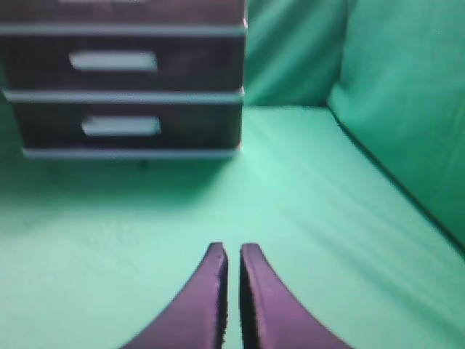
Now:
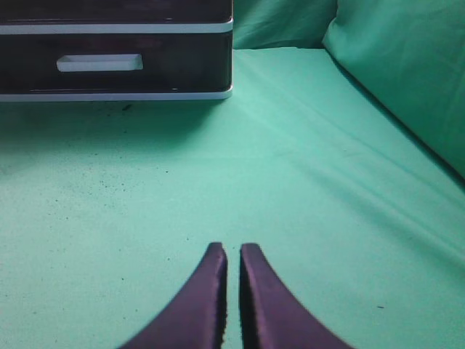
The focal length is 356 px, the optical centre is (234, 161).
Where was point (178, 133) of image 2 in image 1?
[189, 190]
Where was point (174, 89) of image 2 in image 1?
[187, 148]
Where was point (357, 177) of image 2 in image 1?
[357, 239]
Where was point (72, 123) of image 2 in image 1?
[92, 178]
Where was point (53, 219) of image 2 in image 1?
[71, 273]
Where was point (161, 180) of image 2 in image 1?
[172, 237]
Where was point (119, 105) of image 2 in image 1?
[136, 161]
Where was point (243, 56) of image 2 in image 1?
[252, 115]
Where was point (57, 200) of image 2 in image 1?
[75, 254]
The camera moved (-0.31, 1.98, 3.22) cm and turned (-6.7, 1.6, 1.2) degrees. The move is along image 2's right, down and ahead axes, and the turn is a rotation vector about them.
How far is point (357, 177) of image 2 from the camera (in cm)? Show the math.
Match in image 1: (357, 239)
Lens distortion: small
With the camera's turn undone = (357, 239) rotated by (6.7, -1.6, -1.2) degrees = (345, 193)
Disparity in y = 193 - 177 = 16 px
Pixels from centre = 193 - 161 = 32 px
Depth = (focal length * move down - pixels from centre * move ahead) / disparity = (356 * 1.98 - 32 * 3.22) / 16 = (704.88 - 103.04) / 16 = 601.84 / 16 = 37.6 cm
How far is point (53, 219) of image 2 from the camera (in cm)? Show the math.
Match in image 1: (71, 273)
Lens distortion: small
With the camera's turn undone = (71, 273) rotated by (6.7, -1.6, -1.2) degrees = (66, 233)
Disparity in y = 233 - 219 = 14 px
Pixels from centre = 233 - 161 = 72 px
Depth = (focal length * move down - pixels from centre * move ahead) / disparity = (356 * 1.98 - 72 * 3.22) / 14 = (704.88 - 231.84) / 14 = 473.04 / 14 = 33.8 cm
